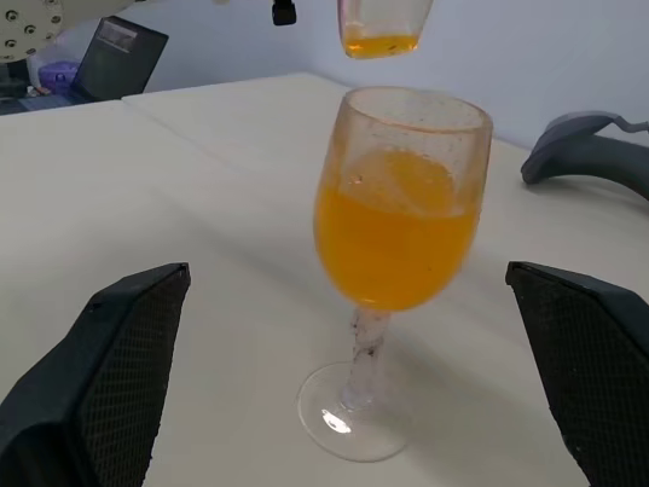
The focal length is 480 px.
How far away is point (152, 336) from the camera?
0.261ft

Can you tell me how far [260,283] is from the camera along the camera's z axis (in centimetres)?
35.3

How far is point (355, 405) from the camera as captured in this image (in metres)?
0.267

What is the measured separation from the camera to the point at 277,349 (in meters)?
0.300

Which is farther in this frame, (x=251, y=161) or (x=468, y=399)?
(x=251, y=161)

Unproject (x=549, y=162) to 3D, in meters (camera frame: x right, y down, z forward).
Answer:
(0.247, -0.089, 0.530)

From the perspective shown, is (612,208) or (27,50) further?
(612,208)

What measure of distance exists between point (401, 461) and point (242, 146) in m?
0.425

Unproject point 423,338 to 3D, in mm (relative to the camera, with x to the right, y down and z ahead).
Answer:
(66, 64, 322)

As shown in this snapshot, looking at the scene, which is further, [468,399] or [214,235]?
[214,235]

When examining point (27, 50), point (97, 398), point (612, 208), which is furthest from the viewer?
point (612, 208)

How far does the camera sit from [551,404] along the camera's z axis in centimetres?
8.9

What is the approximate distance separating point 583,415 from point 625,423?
1.0 centimetres

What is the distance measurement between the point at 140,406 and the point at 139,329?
0.039 ft

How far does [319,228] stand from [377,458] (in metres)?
0.127

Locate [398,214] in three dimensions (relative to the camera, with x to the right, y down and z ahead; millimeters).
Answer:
(27, -11, 179)

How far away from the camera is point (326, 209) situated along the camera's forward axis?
0.197m

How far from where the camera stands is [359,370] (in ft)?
0.818

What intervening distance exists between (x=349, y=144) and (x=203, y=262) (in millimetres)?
220

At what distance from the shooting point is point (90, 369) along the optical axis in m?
0.060

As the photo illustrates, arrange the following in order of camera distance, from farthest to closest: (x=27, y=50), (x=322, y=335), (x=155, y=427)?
(x=322, y=335)
(x=27, y=50)
(x=155, y=427)

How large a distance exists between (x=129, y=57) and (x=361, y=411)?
0.988m

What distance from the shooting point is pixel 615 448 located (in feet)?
0.232
